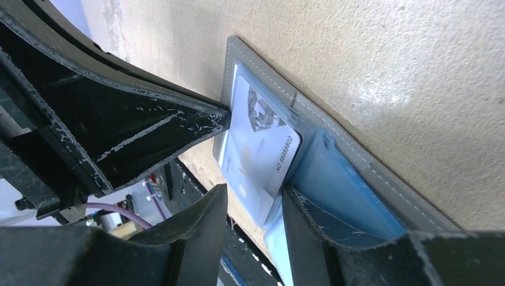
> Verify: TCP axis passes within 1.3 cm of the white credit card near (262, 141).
no
